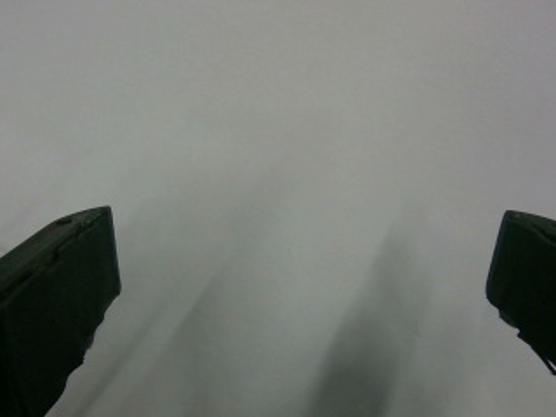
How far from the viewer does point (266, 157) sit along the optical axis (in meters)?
0.159

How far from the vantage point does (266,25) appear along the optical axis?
201 mm

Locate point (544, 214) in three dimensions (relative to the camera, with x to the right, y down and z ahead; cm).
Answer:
(11.2, 0.3, 16.1)

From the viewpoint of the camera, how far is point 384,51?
0.201 m

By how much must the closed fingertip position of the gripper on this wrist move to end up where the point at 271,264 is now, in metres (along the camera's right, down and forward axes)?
(-0.009, 0.013, 0.022)

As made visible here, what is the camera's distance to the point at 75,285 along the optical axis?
0.241 feet

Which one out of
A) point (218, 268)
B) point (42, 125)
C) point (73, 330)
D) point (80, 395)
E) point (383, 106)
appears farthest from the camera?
point (383, 106)

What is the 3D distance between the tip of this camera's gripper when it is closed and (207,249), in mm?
40

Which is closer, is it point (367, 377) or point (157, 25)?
point (367, 377)

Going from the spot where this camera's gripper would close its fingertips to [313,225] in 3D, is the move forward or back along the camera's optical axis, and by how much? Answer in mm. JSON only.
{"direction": "forward", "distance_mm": 32}

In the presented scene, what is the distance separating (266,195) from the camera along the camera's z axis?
15.0cm

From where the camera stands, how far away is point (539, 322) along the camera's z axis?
0.254 feet

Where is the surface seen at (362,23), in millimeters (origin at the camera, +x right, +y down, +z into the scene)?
(47, -103, 211)

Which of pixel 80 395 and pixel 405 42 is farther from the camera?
pixel 405 42

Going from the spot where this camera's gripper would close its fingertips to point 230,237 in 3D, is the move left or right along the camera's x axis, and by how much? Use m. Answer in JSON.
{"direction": "left", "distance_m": 0.024}

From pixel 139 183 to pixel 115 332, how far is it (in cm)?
5.7

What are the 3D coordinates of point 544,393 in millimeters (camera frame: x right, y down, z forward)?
(88, 61, 126)

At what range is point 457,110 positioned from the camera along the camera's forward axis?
0.185m

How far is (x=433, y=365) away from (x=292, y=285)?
5.3cm

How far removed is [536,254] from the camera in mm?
78

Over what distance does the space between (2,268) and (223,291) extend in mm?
75

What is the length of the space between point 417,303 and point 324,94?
10.3 centimetres

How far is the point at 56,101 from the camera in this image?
161mm

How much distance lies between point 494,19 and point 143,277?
243 mm

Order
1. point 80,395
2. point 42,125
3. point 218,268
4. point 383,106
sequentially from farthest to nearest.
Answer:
1. point 383,106
2. point 42,125
3. point 218,268
4. point 80,395

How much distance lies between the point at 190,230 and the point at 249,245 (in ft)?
0.074
